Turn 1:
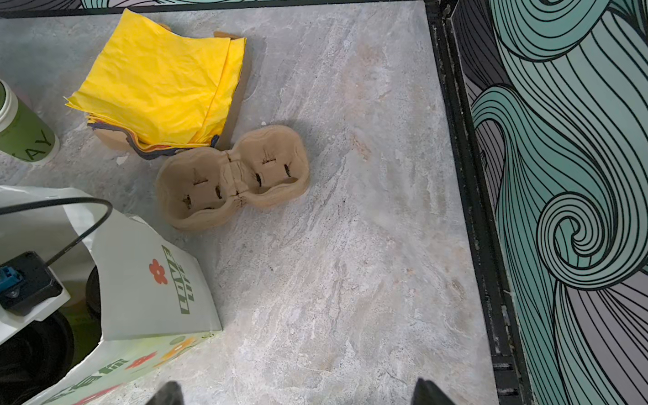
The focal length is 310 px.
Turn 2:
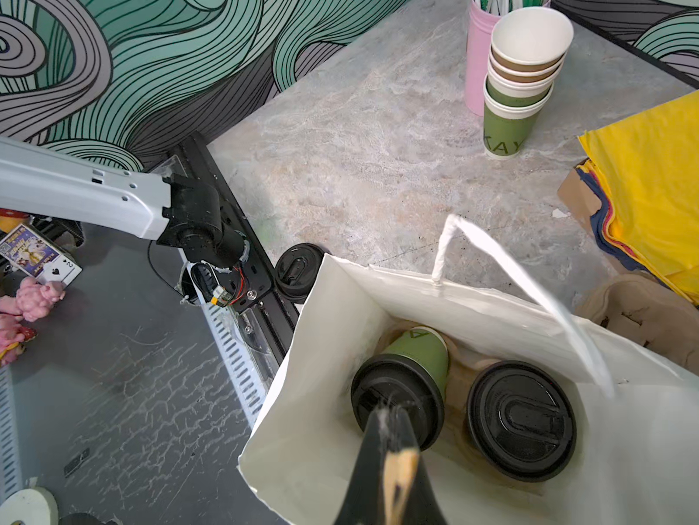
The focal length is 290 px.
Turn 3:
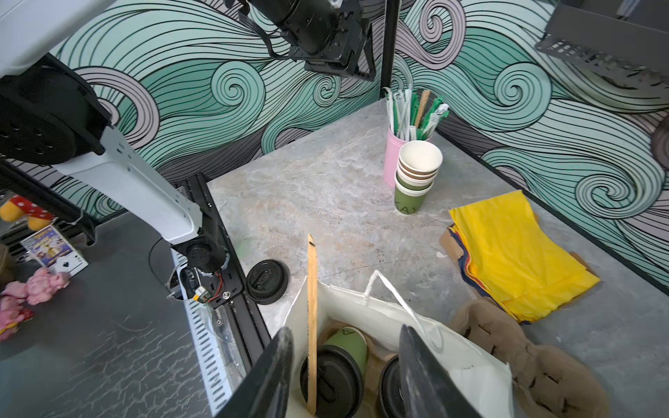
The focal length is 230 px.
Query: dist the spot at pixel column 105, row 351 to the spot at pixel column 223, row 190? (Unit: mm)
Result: 402
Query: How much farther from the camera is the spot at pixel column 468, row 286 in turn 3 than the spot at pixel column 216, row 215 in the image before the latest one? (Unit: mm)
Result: 95
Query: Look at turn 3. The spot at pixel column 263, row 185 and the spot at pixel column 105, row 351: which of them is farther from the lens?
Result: spot at pixel column 263, row 185
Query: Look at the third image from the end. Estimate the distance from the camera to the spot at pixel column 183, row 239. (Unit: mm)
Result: 453
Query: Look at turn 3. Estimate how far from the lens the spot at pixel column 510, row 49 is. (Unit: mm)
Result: 557
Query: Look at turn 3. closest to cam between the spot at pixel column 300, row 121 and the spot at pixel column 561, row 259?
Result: spot at pixel column 561, row 259
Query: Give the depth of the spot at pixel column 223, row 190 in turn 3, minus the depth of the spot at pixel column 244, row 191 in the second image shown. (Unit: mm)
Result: 105
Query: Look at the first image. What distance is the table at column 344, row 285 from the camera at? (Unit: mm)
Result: 457
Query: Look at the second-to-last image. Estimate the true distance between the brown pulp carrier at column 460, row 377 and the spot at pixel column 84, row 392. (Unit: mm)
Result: 575
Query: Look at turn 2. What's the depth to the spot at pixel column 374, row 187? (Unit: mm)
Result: 509
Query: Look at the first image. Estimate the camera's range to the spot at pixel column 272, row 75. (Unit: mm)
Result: 579
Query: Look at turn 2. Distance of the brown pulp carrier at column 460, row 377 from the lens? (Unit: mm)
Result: 341
